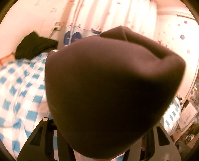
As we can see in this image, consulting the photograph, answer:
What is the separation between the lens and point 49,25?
0.780 metres

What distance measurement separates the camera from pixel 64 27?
0.899 metres

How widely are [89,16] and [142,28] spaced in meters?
1.070

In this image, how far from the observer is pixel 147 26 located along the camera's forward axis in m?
1.085

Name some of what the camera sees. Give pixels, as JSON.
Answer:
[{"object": "bed cover", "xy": [18, 86]}]

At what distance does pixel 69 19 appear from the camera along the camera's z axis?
0.745m

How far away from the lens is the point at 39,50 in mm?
592

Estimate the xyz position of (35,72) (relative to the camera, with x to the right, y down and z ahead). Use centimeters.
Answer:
(-48.7, -6.3, 43.4)

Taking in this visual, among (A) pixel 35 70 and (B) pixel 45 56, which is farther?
(B) pixel 45 56

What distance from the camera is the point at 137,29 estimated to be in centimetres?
108.8

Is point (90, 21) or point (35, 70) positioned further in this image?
point (90, 21)

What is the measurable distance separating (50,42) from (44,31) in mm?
391

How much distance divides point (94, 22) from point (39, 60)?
939mm

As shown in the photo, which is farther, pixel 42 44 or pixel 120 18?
pixel 120 18

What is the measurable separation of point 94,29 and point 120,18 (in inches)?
19.92

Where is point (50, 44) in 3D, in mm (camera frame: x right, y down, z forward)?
(-578, -425, 704)

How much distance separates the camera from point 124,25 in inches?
39.83

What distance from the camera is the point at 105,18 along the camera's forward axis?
0.912 meters
